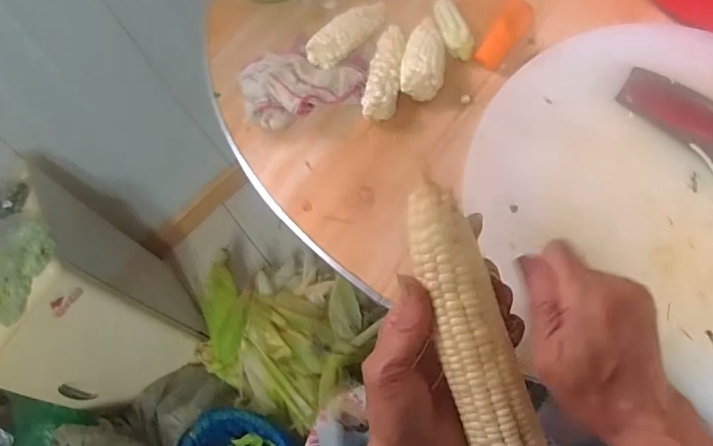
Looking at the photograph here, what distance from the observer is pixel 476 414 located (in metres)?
0.290

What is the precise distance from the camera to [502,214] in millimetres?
413

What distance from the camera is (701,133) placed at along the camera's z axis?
38.5cm

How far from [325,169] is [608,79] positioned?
288 millimetres

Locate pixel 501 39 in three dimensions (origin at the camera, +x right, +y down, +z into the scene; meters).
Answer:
(0.144, -0.195, 0.506)

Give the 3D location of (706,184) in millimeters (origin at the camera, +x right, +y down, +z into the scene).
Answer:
(292, -36, 366)

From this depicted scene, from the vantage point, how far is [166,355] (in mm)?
1086

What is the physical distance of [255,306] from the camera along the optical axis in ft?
3.484

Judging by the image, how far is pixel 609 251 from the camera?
37.4 centimetres

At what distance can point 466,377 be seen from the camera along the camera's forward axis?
0.943ft

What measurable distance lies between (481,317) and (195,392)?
0.867 metres

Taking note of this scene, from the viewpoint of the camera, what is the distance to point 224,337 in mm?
1042

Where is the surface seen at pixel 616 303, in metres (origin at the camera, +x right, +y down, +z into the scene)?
(0.141, 0.044, 0.256)

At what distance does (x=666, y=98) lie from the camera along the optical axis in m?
0.413
